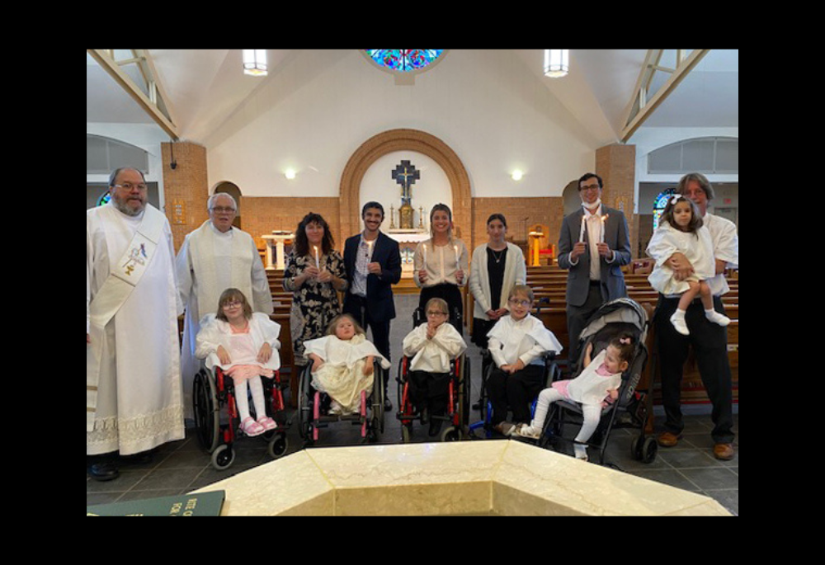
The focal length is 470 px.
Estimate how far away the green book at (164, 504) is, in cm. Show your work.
Opposite edges: (86, 511), (224, 502)
Real size ≈ 34.5 cm
Size in pixels = √((224 - 86)² + (511 - 502)²) = 138 px
Depth = focal length · real size / size in pixels = 470 · 34.5 / 138 = 117.5 cm
